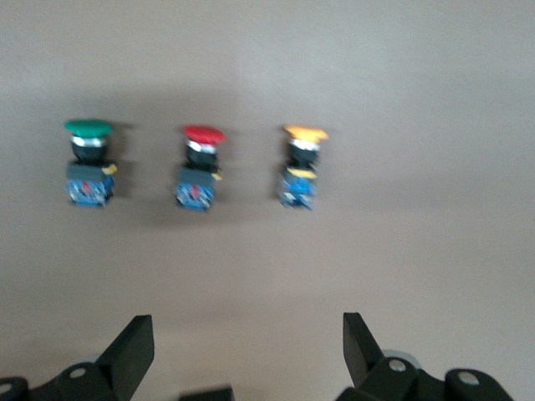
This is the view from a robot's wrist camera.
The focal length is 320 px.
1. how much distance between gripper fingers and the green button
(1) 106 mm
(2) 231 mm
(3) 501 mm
2
